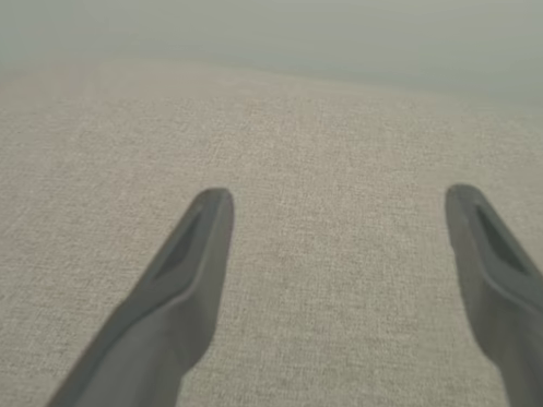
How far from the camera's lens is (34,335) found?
0.225 meters

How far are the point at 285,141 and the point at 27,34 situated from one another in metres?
0.645

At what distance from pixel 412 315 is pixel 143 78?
30.4 cm

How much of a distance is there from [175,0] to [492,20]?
450 mm

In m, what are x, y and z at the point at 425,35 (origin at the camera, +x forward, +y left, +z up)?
(0.732, -0.219, 0.241)

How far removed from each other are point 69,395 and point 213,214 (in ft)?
0.121

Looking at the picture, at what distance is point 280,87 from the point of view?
433 mm

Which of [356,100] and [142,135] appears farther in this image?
[356,100]

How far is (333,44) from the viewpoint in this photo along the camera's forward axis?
76.0 cm

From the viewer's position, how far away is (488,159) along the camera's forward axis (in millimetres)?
338

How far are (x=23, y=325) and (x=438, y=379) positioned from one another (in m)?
0.165

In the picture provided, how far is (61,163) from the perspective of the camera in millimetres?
322

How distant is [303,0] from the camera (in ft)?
2.399

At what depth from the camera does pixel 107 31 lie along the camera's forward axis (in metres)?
0.805

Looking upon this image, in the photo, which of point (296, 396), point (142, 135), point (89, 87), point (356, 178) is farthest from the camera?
point (89, 87)

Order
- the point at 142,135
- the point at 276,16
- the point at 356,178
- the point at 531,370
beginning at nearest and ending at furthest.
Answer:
the point at 531,370 → the point at 356,178 → the point at 142,135 → the point at 276,16

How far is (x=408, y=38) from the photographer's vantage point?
0.739 m

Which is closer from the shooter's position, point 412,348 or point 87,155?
point 412,348

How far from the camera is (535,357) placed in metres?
0.068

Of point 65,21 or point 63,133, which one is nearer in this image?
point 63,133

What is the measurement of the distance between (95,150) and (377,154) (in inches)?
6.76

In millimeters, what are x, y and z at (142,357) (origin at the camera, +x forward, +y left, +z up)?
(75, 17, -20)

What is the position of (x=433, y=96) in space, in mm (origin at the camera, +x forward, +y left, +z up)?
(437, -137, 91)
